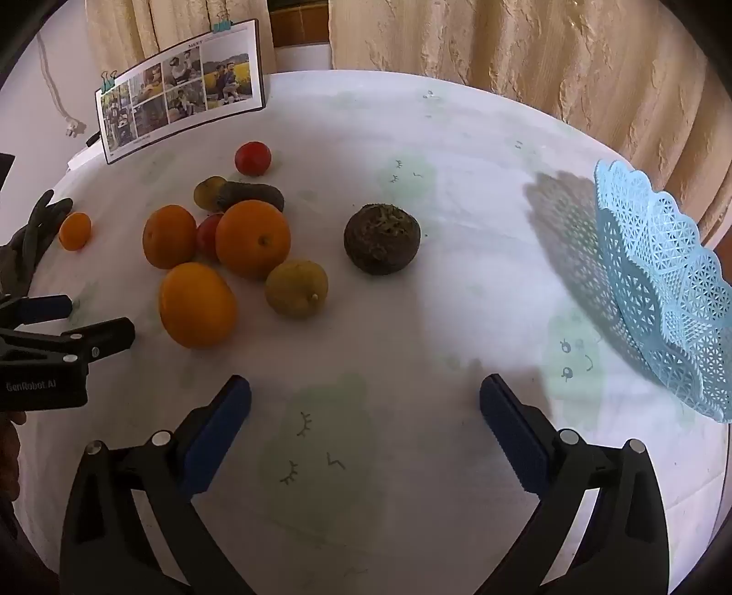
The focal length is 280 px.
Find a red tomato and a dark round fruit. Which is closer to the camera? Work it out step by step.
Red tomato: pixel (252, 159), depth ≈ 18.4 cm
Dark round fruit: pixel (382, 236), depth ≈ 13.1 cm
Comparison: 13.1 < 18.4
Answer: dark round fruit
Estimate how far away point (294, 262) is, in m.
0.121
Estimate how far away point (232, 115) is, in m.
0.289
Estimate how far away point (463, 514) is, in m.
0.083
